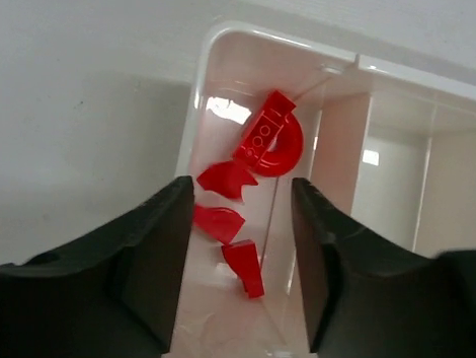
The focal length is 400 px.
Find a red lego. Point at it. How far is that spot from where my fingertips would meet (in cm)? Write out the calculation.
Where the fingertips would meet: at (248, 185), depth: about 14.9 cm
Red lego: at (239, 254), depth: about 23.4 cm
Ahead = object depth - fingertip depth = 23.4 - 14.9 = 8.5 cm
Right of the fingertips: about -0.8 cm
Down from the fingertips: about 4.9 cm
Total distance = sqrt(ahead^2 + right^2 + down^2) = sqrt(8.5^2 + (-0.8)^2 + 4.9^2) = 9.8 cm
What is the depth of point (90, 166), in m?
0.231
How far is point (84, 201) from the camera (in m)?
0.229
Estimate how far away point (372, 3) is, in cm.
28.0
